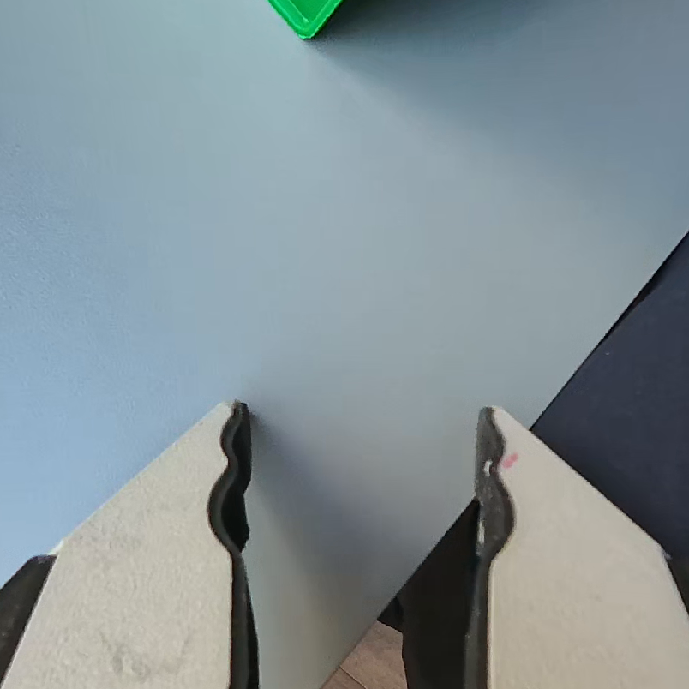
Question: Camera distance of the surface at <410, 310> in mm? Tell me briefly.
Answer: About 170 millimeters from the camera.

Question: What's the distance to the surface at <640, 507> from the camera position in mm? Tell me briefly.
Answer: Its depth is about 135 millimeters.

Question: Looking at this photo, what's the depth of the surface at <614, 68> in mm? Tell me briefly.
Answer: Close to 198 millimeters.

